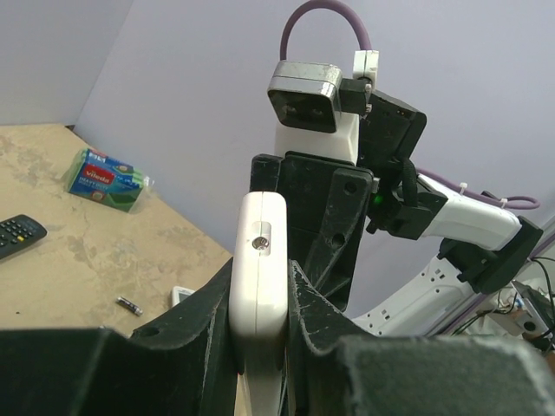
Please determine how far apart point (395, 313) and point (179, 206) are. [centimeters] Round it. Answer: ~58 cm
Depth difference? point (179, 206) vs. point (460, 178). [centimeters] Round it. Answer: ~14 cm
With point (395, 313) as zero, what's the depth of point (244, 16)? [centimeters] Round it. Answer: ~19 cm
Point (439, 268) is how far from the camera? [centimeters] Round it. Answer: ~52 cm
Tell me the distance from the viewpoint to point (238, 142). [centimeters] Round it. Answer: ~79 cm
